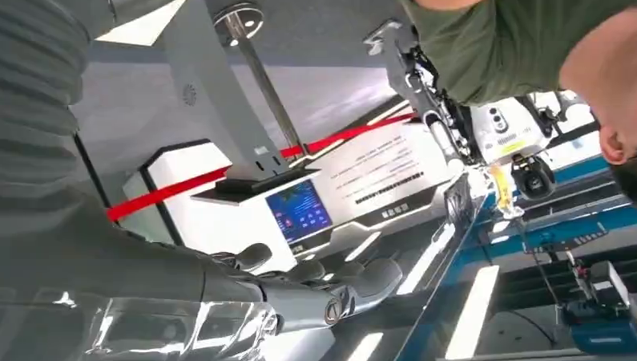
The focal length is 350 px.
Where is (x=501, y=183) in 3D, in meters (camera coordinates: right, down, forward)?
(1.004, 0.016, 1.916)

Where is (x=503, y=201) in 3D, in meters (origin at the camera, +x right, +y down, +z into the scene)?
(1.015, 0.117, 1.911)

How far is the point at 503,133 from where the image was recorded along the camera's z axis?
180.8 centimetres

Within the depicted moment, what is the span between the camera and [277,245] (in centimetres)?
400.2

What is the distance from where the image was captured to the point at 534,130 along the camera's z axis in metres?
1.78

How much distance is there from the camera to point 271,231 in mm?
3997

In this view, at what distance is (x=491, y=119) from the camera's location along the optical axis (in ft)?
5.87

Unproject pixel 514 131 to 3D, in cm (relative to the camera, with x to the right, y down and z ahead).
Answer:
(100.6, -25.2, 179.0)

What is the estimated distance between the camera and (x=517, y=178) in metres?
2.03

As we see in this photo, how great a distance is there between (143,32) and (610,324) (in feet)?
7.91

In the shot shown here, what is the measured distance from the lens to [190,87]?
4.897 ft

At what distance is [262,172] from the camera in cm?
143.1

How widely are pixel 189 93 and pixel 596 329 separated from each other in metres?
2.37

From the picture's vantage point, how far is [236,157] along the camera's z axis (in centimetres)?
145.7
